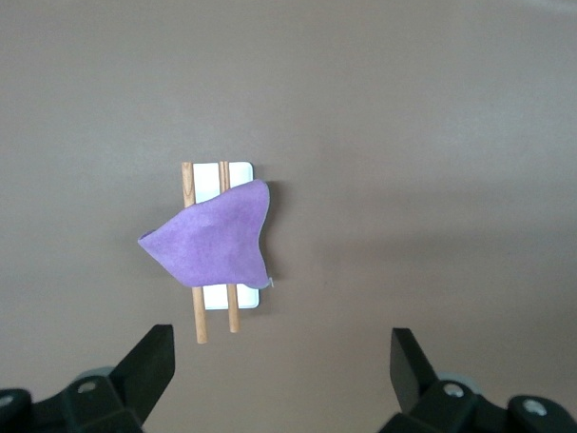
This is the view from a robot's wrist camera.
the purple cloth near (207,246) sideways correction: left by 12 centimeters
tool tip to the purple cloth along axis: 31 centimeters
